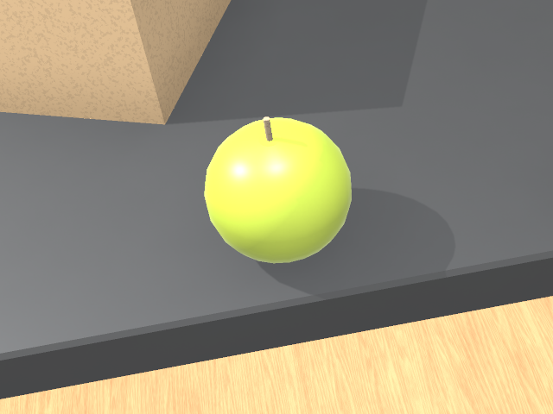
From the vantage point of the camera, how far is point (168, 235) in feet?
1.20

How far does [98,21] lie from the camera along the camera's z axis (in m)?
0.38

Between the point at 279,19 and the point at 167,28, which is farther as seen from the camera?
the point at 279,19

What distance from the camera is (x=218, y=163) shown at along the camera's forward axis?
12.71 inches

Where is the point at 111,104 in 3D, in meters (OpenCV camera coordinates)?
(-0.084, -0.053, 0.421)

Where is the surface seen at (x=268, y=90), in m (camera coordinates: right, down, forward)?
(-0.004, -0.061, 0.431)

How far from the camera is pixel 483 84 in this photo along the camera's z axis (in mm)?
414

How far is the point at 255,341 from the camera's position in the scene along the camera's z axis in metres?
0.35

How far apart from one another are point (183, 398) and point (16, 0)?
2.558 feet

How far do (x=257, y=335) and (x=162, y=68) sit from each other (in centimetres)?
15.0

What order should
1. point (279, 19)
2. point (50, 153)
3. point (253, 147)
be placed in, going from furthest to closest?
point (279, 19) → point (50, 153) → point (253, 147)

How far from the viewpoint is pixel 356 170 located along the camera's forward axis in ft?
1.25

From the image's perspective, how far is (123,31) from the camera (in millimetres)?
385

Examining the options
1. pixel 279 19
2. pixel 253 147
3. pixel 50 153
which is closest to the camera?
pixel 253 147

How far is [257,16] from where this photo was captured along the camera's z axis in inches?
19.03

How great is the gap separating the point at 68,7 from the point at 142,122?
7.0 centimetres

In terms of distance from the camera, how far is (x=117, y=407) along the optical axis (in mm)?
1086

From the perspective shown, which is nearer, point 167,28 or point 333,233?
point 333,233

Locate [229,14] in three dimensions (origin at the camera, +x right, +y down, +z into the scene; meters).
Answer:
(-0.028, -0.115, 0.489)

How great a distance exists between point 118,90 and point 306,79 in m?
0.10

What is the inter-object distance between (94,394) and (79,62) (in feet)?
2.57

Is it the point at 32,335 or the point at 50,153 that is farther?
the point at 50,153

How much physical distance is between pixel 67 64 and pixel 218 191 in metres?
0.14
